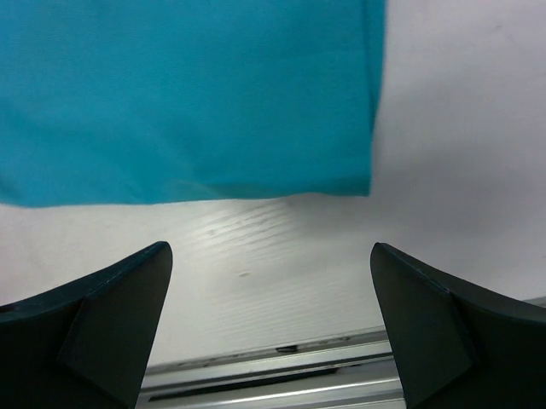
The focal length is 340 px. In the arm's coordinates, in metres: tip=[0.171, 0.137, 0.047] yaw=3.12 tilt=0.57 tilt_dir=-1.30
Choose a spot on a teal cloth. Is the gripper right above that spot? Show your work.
Teal cloth: pixel (137, 101)
Where the gripper would land: (280, 210)
Offset right in the image ≈ -0.078 m
Offset up in the image ≈ 0.059 m
Image right, in the arm's axes = (cos(yaw), sin(yaw)) = (cos(3.12), sin(3.12)) = (-1.000, 0.022)
Image up, in the arm's axes = (-sin(yaw), cos(yaw)) = (-0.022, -1.000)
Move = offset right × image right + offset up × image up = -0.078 × (-1.000, 0.022) + 0.059 × (-0.022, -1.000) = (0.077, -0.061) m
Target = tip + move = (0.171, 0.137) + (0.077, -0.061) = (0.248, 0.076) m
Distance to move = √(0.077² + (-0.061)²) = 0.098 m
Lined up (within 0.02 m)? 0.098 ≥ 0.02, so no
